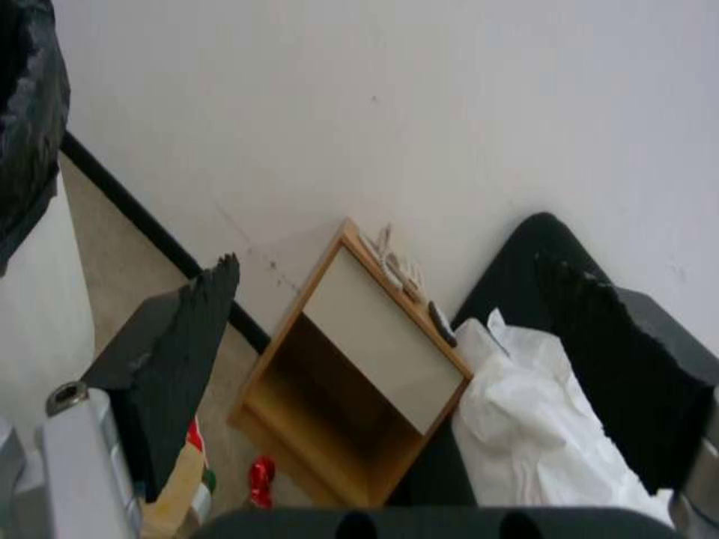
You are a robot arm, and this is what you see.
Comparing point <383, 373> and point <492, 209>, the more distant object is point <492, 209>.
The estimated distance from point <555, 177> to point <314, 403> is 33.4 inches.
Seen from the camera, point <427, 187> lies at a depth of 42.0 inches.
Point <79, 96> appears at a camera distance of 40.4 inches.
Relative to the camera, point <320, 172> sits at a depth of 41.8 inches.
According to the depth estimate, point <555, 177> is 41.5 inches from the camera.
